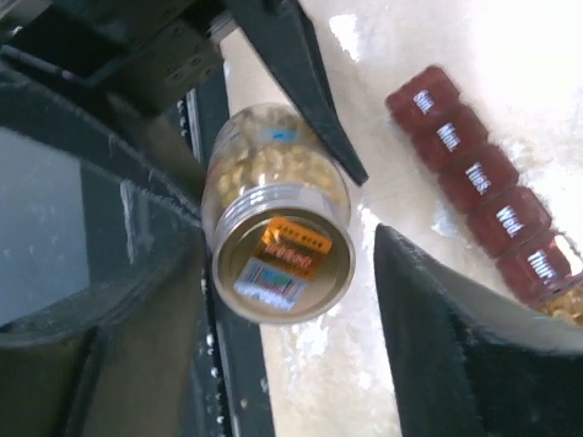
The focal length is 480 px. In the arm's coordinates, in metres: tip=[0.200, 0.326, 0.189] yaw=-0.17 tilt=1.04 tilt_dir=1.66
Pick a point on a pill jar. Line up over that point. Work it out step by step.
Pill jar: pixel (275, 210)
Spot straight below the gripper: (287, 236)
Error right in the picture ≈ 0.007 m, ignoring height (the point only appears left of the landing spot because of the viewpoint)
Error up in the picture ≈ 0.006 m
Picture right, in the arm's axes = (cos(yaw), sin(yaw)) = (cos(-0.17), sin(-0.17)) = (0.986, -0.169)
Picture up, in the arm's axes = (-sin(yaw), cos(yaw)) = (0.169, 0.986)
Move = error right · picture right + error up · picture up = 0.007 · (0.986, -0.169) + 0.006 · (0.169, 0.986) = (0.008, 0.005) m
Goal = tip + move = (0.200, 0.326) + (0.008, 0.005) = (0.208, 0.331) m
Length of the move = √(0.008² + 0.005²) = 0.009 m
Already lined up (within 0.02 m)? 0.009 < 0.02, so yes
